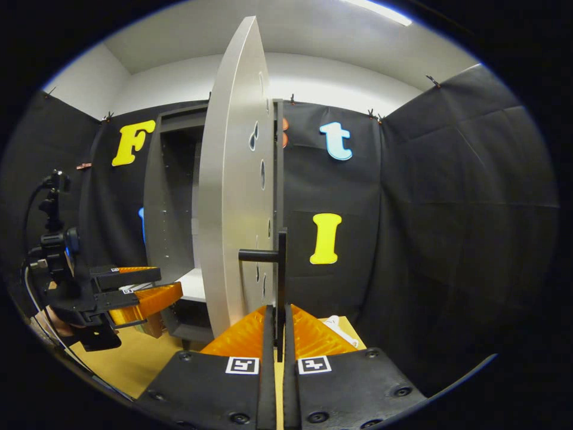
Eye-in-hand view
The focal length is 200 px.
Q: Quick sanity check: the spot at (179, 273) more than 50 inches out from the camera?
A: no
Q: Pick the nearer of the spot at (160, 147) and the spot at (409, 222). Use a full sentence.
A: Of the spot at (160, 147) and the spot at (409, 222), the one in front from the camera's view is the spot at (160, 147).
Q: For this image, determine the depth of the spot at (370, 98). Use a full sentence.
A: The estimated depth of the spot at (370, 98) from the camera is 45.4 inches.
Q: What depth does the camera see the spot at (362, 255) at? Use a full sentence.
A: The depth of the spot at (362, 255) is 42.0 inches.
